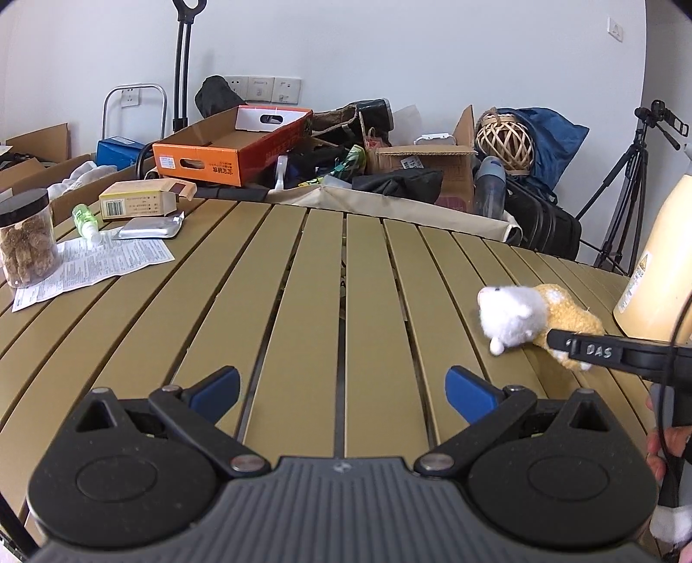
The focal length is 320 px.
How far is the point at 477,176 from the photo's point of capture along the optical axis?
681 mm

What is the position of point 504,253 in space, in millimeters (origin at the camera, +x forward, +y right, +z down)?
(493, 267, -61)

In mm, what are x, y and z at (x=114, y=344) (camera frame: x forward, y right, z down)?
(211, -186, 45)

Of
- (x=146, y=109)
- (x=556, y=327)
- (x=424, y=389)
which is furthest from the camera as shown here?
(x=146, y=109)

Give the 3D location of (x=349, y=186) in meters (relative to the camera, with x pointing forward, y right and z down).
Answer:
(0.571, 0.009, -0.187)

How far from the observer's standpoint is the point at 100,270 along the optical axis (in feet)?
0.940

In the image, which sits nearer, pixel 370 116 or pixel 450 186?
pixel 450 186

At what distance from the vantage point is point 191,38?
0.751m

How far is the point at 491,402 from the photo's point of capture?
98 millimetres

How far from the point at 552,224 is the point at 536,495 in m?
0.622

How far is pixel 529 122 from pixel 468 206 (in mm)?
462

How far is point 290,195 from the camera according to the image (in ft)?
1.812

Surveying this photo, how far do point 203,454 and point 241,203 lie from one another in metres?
0.502

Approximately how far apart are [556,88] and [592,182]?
0.401 meters

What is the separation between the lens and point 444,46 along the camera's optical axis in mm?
787

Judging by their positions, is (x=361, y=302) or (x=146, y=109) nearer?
(x=361, y=302)

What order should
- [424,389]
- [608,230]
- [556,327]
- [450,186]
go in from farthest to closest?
[608,230], [450,186], [556,327], [424,389]

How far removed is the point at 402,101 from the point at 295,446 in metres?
1.024

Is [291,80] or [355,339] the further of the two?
[291,80]

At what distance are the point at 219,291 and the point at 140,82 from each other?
3.575 ft

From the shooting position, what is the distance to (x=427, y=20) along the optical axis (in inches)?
29.11

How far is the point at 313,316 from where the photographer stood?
285mm

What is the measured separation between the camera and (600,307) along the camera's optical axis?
0.392 metres
